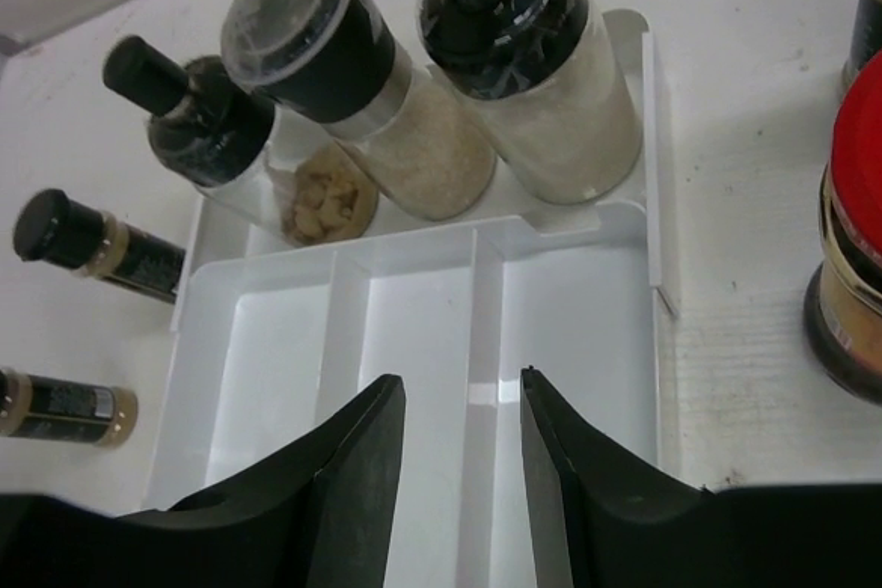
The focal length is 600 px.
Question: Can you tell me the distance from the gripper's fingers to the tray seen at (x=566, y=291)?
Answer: 0.137 meters.

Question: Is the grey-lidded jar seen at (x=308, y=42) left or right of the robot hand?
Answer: Left, I think.

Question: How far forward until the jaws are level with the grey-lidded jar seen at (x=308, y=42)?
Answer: Roughly 0.122 meters.

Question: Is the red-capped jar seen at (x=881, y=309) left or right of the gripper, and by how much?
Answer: Roughly 0.095 meters to the right.

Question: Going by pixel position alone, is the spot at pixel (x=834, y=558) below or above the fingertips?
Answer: The spot at pixel (x=834, y=558) appears below the fingertips in the photo.

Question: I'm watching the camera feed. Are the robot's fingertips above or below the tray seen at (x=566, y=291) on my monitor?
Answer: In the picture, the robot's fingertips are below the tray seen at (x=566, y=291).

